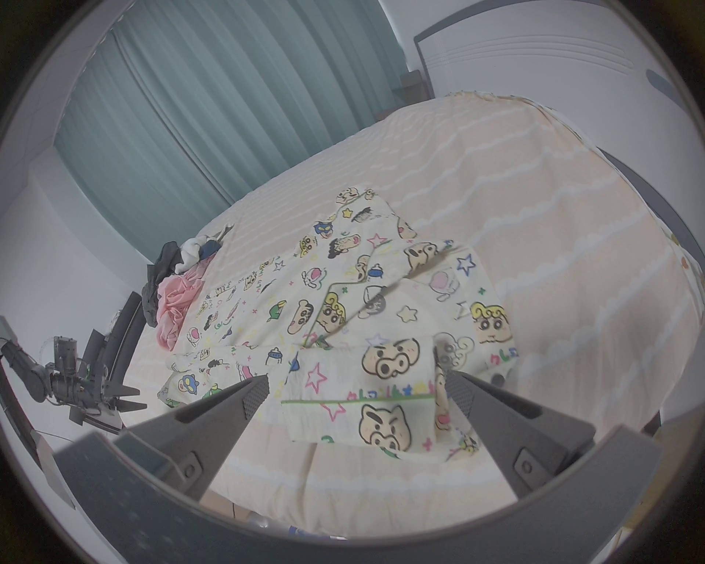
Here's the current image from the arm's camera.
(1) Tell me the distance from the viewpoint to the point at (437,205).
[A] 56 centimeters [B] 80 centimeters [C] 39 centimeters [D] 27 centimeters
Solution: [D] 27 centimeters
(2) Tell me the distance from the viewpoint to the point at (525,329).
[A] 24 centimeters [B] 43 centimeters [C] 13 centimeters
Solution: [C] 13 centimeters
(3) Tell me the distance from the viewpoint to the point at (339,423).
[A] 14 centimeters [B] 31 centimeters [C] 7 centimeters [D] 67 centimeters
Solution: [A] 14 centimeters
